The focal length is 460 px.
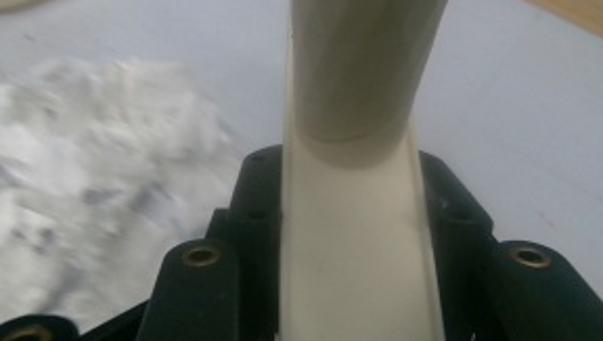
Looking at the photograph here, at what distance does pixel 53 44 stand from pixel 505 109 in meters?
0.271

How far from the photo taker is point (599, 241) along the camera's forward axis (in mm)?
228

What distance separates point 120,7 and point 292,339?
0.905 ft

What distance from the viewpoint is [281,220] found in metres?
0.088

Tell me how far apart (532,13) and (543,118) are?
11.0 cm

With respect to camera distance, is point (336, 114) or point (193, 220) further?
point (193, 220)

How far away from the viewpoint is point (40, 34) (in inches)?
10.50

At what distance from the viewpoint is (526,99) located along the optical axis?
0.932ft

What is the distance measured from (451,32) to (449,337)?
276mm

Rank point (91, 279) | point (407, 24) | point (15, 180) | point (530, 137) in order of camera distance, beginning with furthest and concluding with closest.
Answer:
point (530, 137) → point (15, 180) → point (91, 279) → point (407, 24)

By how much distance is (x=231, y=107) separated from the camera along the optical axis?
25.1 cm

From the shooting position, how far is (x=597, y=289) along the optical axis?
0.212m

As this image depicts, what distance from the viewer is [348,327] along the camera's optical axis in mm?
77

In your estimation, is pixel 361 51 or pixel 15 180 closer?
pixel 361 51

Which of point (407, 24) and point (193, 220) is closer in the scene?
point (407, 24)

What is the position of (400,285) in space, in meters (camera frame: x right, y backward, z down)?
(0.018, -0.080, 0.020)

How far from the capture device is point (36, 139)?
22.5 cm

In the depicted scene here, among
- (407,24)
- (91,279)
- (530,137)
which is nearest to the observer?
(407,24)

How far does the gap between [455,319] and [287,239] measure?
3.4 cm

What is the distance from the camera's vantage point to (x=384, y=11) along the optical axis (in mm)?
71

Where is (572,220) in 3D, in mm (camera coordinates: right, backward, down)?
(140, -233, 26)

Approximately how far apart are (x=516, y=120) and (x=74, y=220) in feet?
0.809

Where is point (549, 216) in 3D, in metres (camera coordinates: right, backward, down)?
(0.128, -0.233, 0.024)
